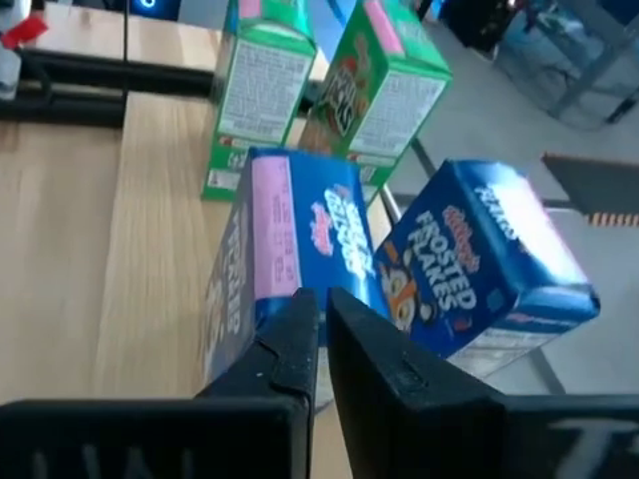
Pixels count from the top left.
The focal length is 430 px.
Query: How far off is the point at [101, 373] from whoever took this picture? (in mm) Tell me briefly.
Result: Along the camera's viewing axis, the point at [101, 373] is 203 mm out.
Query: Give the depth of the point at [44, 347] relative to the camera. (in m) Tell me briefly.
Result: Relative to the camera, the point at [44, 347] sits at a depth of 0.238 m.
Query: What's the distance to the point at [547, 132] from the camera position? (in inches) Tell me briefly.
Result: The camera sees the point at [547, 132] at a depth of 97.0 in.
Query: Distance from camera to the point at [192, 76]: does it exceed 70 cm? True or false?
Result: false
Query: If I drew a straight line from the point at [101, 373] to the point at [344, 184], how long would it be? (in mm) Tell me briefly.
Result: Measured point to point, the point at [101, 373] and the point at [344, 184] are 149 mm apart.
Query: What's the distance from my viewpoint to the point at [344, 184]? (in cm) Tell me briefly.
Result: The range from the camera to the point at [344, 184] is 15.3 cm.
